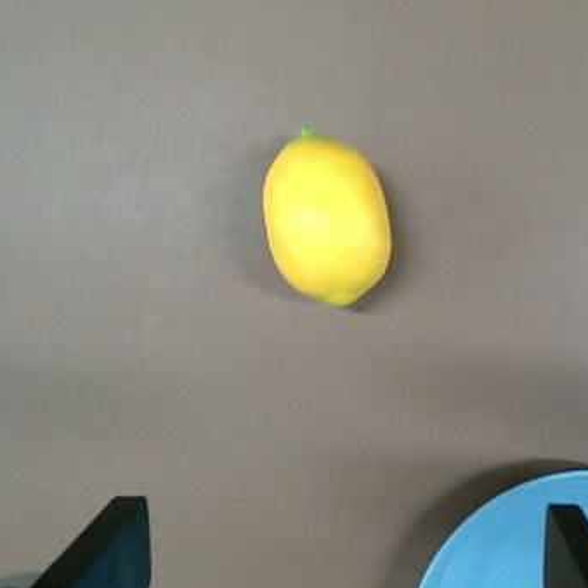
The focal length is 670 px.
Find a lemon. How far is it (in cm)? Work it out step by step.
Pixel: (328, 235)
Opposite edges: (266, 229), (385, 205)
Span in pixels = √((385 − 266)² + (229 − 205)²) = 121 px
Actual span ≈ 6.0 cm
Depth = focal length × actual span / span in pixels = 670 × 6.0 / 121 = 33.2 cm
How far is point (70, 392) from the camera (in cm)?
37.3
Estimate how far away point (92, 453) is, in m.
0.374
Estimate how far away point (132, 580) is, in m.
0.141
